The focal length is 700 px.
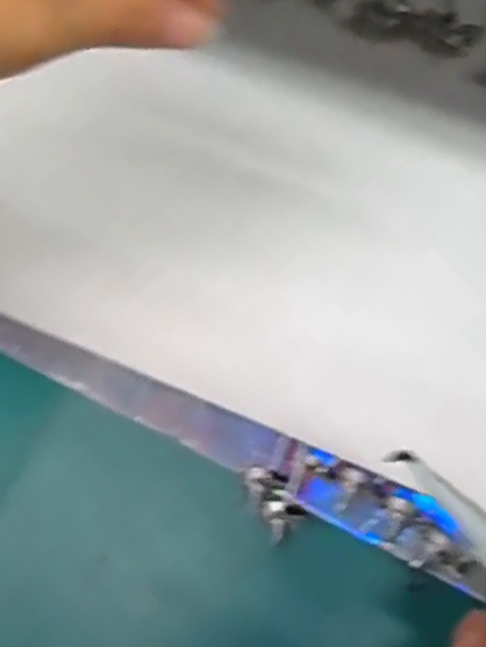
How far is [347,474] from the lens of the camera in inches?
13.73

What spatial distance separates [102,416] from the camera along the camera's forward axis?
383 mm

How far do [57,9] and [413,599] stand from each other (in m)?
0.305

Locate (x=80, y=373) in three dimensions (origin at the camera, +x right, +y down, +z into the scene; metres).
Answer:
(-0.086, 0.023, 0.390)

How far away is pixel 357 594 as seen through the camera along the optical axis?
1.173 feet

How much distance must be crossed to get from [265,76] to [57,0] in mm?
236

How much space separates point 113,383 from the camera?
38.6 centimetres

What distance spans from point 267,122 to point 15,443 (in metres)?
0.230

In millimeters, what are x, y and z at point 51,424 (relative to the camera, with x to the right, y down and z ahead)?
(-98, 48, 385)

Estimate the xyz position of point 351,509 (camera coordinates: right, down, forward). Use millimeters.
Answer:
(52, 83, 349)

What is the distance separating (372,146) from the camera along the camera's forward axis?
42.8 centimetres

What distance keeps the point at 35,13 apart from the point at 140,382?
216mm

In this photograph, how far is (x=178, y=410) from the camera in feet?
1.241

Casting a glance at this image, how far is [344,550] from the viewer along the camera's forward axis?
36.6 cm

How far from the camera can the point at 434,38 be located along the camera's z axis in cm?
43.7

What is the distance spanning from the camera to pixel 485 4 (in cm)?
45.5

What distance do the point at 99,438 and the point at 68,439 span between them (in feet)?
0.053
